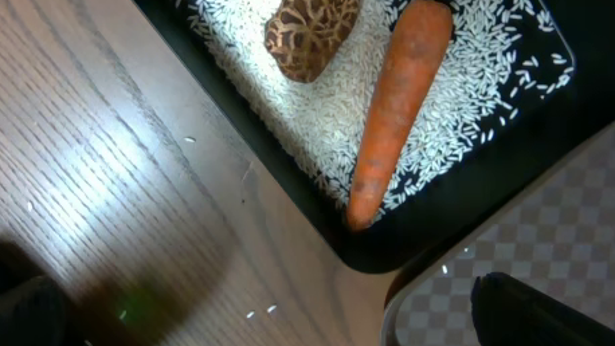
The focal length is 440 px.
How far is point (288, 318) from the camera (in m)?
0.29
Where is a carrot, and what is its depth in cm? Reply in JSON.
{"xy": [424, 23], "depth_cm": 22.0}
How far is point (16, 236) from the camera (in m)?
0.27
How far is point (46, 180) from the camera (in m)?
0.27
